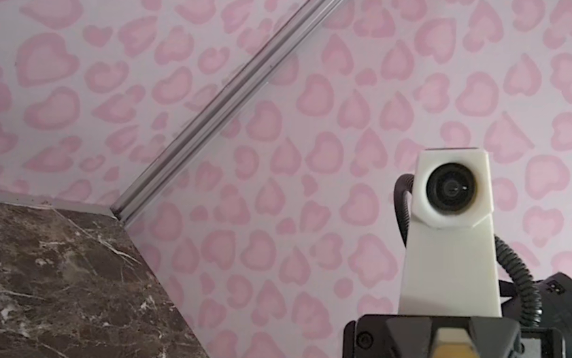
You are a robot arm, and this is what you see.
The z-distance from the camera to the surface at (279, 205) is eight hundred sixty millimetres.
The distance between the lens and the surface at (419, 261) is two hundred four millimetres.
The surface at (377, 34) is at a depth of eight hundred thirty-two millimetres.
